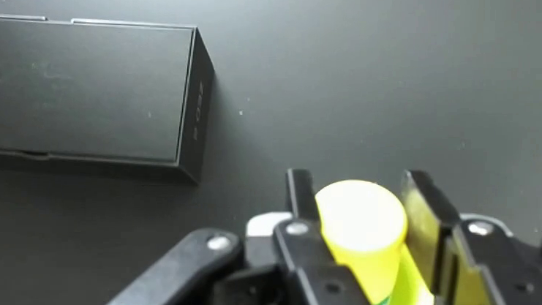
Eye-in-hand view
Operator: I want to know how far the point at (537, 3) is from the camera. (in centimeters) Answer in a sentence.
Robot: The camera sees the point at (537, 3) at a depth of 44.0 centimeters.
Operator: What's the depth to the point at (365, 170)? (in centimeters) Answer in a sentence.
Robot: The point at (365, 170) lies at roughly 42.0 centimeters from the camera.
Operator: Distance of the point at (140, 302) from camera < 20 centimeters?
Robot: yes
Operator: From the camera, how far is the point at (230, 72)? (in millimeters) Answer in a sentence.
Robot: The point at (230, 72) is at a depth of 443 millimeters.
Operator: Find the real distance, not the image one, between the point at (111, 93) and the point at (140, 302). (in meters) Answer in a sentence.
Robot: The estimated distance from the point at (140, 302) to the point at (111, 93) is 0.284 meters.
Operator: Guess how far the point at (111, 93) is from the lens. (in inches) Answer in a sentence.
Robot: Seen from the camera, the point at (111, 93) lies at a depth of 14.3 inches.
